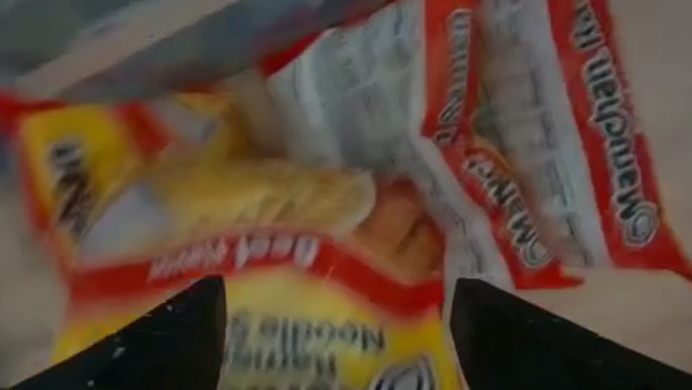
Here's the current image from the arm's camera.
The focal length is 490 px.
In the real scene, the spot at [72, 83] and the spot at [148, 12] are separated by 5.7 cm, point to point.
In the real scene, the spot at [378, 48] and the spot at [597, 232] are separated by 9.9 cm, point to point.
In the real scene, the spot at [418, 145] and the spot at [509, 29] are separated by 4.8 cm, point to point.
As for the spot at [148, 12] and the spot at [418, 145], the farther away is the spot at [148, 12].
Between the spot at [509, 29] and the spot at [72, 83], the more distant from the lens is the spot at [72, 83].
From the viewpoint of this photo, the spot at [378, 48] is 18.2 cm away.
Relative to the camera, the spot at [435, 140] sits at a depth of 17.8 cm.
From the look of it, the spot at [597, 232] is 17.2 cm from the camera.
